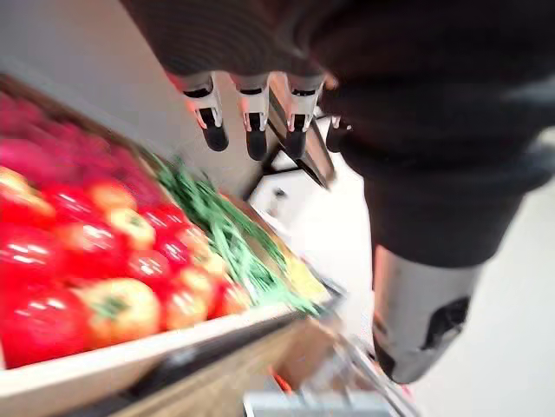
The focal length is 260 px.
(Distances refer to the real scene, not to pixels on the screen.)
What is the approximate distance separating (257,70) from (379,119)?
48 millimetres

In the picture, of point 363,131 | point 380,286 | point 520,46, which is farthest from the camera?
point 380,286

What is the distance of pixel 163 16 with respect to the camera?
0.067m

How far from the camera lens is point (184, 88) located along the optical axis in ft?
0.393

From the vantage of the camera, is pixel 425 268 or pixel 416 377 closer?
pixel 425 268

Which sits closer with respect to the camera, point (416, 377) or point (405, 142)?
point (405, 142)

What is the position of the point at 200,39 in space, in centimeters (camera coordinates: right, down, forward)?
(-2.3, -4.9, 7.2)

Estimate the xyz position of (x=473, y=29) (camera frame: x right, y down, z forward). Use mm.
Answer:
(30, -29, 41)

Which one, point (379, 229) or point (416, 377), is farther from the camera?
point (416, 377)

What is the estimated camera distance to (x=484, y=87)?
0.045m

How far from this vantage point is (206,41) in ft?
0.239

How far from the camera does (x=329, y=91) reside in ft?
0.216

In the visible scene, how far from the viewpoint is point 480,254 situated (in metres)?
0.068

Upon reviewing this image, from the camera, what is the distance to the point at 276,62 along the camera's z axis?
0.262 feet

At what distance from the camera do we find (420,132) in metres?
0.052

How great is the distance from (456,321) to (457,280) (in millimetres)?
19

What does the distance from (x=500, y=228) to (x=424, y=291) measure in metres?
0.027

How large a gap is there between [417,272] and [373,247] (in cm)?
1.6

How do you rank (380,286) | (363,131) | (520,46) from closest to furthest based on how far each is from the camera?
1. (520,46)
2. (363,131)
3. (380,286)

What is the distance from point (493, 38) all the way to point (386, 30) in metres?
0.017

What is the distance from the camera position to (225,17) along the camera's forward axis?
2.52 inches

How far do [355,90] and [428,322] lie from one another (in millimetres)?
76

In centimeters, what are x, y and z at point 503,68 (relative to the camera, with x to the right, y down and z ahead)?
(3.6, -2.4, 4.3)
